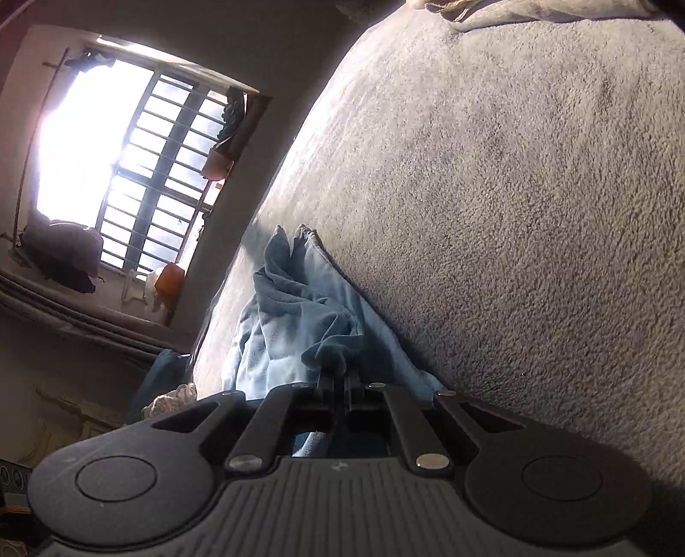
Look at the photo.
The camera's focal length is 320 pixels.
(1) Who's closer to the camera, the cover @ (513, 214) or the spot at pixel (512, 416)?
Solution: spot at pixel (512, 416)
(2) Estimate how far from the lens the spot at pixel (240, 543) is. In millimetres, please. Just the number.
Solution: 36
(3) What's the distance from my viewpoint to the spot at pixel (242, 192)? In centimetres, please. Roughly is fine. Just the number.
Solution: 148
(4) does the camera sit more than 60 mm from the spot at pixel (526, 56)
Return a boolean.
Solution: True
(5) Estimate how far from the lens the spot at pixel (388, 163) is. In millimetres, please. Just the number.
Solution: 237
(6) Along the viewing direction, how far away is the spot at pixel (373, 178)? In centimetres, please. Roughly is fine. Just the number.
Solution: 25
